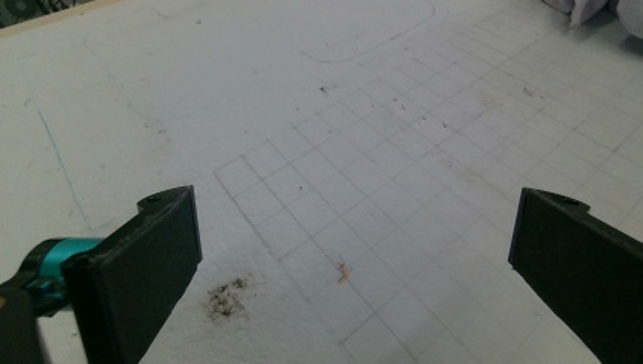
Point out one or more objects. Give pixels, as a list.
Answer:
- cloth (599, 8)

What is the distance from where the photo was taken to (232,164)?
20.0 centimetres

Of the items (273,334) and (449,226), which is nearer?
(273,334)

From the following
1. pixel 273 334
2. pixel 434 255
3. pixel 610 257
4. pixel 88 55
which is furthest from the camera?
pixel 88 55

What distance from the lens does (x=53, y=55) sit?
0.28m

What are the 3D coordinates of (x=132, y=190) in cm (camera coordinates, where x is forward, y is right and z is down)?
(19.0, -11.0, 0.5)

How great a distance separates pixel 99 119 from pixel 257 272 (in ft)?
0.55

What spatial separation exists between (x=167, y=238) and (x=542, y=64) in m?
0.29

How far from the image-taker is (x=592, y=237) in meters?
0.07

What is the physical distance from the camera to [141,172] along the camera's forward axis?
198 mm

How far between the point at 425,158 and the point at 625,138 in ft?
0.42

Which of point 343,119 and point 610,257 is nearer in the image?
point 610,257

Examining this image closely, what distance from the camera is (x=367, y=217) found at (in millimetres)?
177

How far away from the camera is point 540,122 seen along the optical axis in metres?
0.22

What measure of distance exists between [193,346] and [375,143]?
147mm

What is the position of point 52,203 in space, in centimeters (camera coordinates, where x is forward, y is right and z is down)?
(18.6, -15.4, 1.2)

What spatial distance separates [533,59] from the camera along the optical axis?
258 millimetres

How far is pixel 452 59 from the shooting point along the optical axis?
0.26 m
